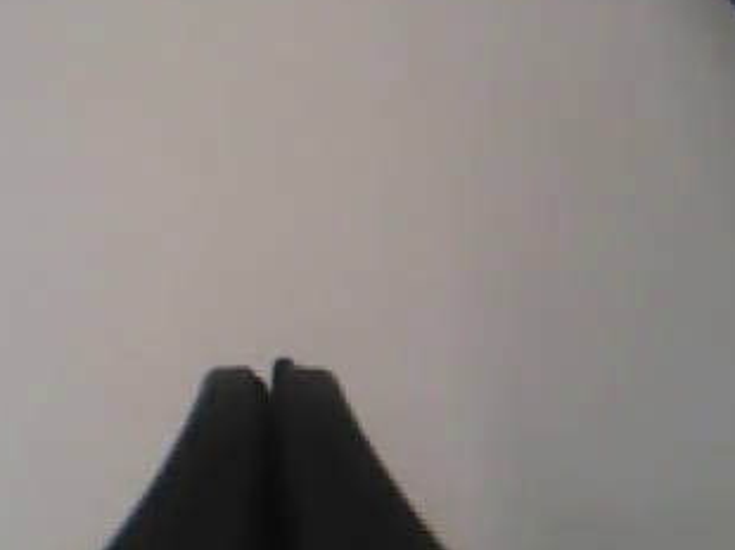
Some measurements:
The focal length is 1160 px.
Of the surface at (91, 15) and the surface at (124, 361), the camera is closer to the surface at (124, 361).
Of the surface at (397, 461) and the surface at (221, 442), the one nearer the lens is the surface at (221, 442).
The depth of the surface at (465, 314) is 28 centimetres.
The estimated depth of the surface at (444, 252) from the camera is 30 centimetres.
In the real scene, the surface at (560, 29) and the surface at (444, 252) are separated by 10 centimetres, point to point.
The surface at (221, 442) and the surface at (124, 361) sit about 18 centimetres from each other.
